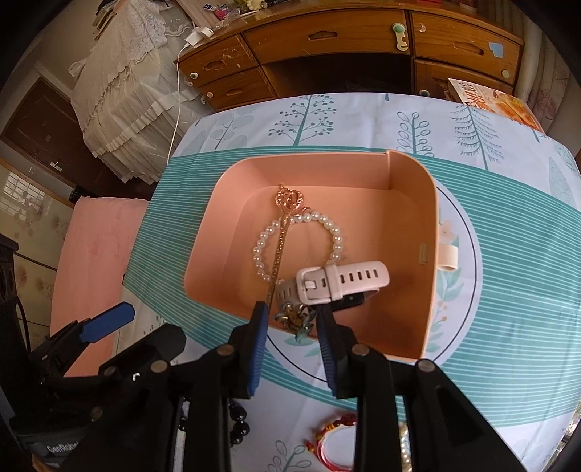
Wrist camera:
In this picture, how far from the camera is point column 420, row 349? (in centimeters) 9.4 centimeters
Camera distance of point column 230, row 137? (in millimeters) 280 millimeters
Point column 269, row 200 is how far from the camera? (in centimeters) 21.4 centimeters
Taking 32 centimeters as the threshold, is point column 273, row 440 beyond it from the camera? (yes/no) No
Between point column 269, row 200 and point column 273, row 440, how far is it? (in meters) 0.228 meters
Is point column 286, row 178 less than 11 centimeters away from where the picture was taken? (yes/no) No
